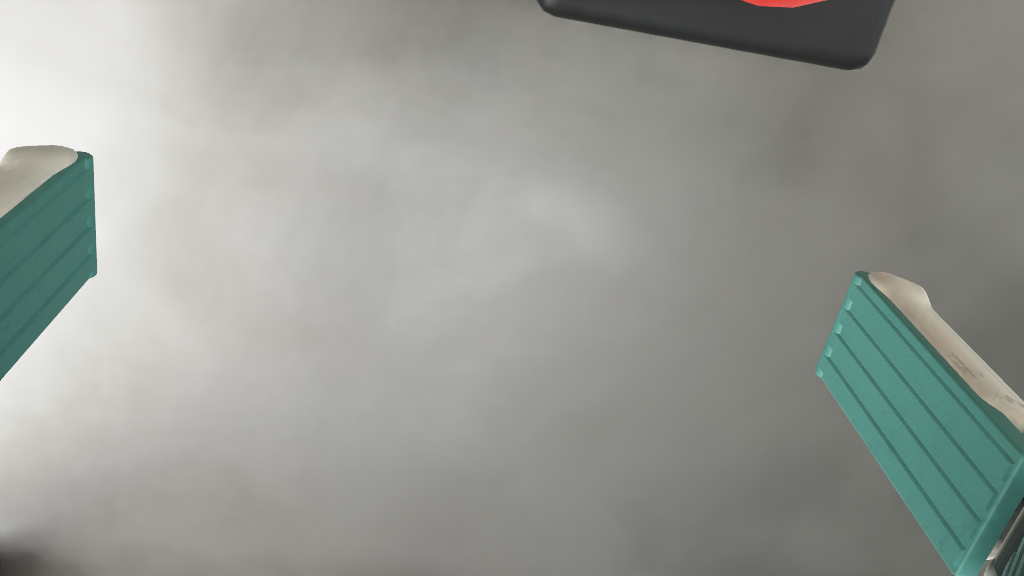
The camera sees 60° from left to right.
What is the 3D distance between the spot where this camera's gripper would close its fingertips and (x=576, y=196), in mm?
58

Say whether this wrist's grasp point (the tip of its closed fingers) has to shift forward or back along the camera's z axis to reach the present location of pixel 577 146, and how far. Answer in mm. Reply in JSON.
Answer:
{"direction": "forward", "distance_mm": 44}

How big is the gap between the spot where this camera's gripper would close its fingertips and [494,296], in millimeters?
63

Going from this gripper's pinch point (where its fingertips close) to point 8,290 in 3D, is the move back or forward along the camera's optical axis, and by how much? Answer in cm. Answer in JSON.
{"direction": "back", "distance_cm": 4.1}

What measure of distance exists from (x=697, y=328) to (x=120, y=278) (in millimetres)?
153

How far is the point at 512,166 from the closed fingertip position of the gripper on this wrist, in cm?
5.3

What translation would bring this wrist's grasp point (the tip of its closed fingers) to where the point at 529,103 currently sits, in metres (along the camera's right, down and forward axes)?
(0.010, -0.040, 0.038)

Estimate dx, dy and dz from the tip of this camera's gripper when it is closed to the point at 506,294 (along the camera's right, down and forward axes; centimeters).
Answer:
(0.4, 0.5, 6.2)

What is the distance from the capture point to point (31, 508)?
0.857 feet

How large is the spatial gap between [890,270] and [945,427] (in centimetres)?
10.3

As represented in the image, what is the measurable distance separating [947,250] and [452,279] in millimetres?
131

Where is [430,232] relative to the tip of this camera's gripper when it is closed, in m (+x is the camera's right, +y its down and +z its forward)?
(-0.015, -0.010, 0.053)

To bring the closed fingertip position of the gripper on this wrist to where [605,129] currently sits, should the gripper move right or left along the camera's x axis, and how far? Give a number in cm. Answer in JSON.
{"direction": "right", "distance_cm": 2.8}

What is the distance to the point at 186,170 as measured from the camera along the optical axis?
214 mm

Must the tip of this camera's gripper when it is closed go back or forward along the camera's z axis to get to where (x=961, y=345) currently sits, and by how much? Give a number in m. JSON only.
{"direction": "back", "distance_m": 0.019}

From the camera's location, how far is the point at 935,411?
0.145 metres

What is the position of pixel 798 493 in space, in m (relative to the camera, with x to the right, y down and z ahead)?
(0.088, 0.063, 0.272)

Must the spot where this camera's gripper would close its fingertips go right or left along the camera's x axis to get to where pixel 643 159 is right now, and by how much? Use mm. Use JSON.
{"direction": "right", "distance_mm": 38}

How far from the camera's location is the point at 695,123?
215mm

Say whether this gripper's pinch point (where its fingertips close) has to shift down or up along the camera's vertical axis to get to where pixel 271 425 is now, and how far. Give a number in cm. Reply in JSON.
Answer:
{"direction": "down", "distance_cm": 4.3}
